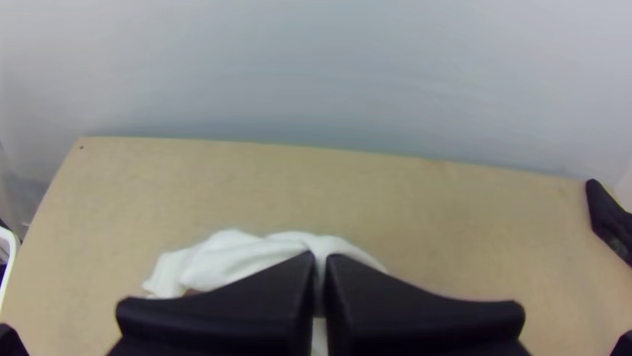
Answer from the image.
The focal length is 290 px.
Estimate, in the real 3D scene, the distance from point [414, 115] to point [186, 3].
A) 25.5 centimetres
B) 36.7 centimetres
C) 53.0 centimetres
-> B)
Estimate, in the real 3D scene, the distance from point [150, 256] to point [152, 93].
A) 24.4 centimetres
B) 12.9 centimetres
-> A)
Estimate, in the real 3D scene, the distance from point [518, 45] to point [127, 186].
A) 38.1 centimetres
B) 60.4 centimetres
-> B)
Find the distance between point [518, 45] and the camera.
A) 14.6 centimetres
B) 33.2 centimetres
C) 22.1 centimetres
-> B)
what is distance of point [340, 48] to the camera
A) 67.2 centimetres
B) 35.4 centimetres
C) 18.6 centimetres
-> B)
